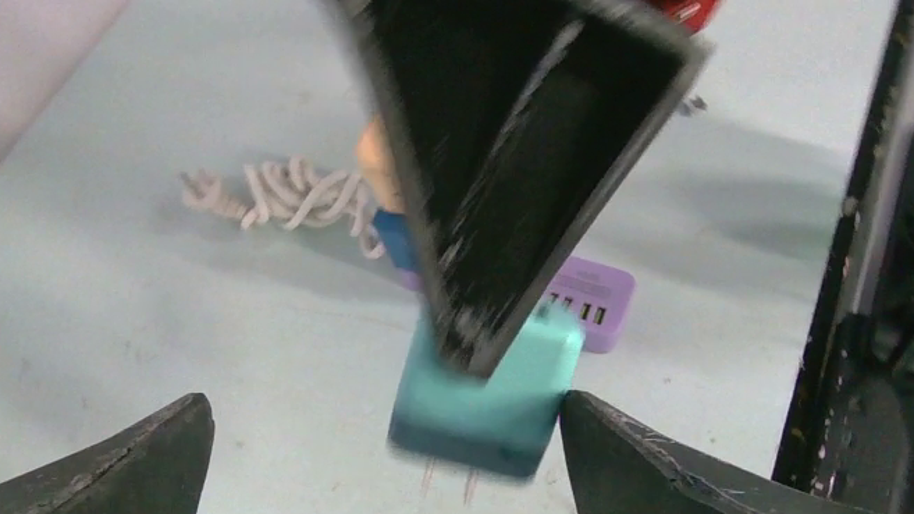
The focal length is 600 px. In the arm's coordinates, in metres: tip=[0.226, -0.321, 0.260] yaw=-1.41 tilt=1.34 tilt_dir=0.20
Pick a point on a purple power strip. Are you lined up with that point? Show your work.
Purple power strip: pixel (593, 286)
Where the gripper would land if lowered vertically: (391, 415)
Gap right in the picture: about 0.094 m
Gap up in the picture: about 0.149 m
Picture right, in the arm's axes = (cos(yaw), sin(yaw)) = (cos(-1.41), sin(-1.41)) = (0.160, -0.987)
Picture up, in the arm's axes = (-sin(yaw), cos(yaw)) = (0.987, 0.160)
Move = gap right * picture right + gap up * picture up = 0.094 * (0.160, -0.987) + 0.149 * (0.987, 0.160) = (0.162, -0.069) m
New position = tip + move = (0.226, -0.321) + (0.162, -0.069) = (0.388, -0.390) m
Distance to move = sqrt(0.162^2 + (-0.069)^2) = 0.176 m
Lined up (within 0.02 m)? 0.176 >= 0.02, so no
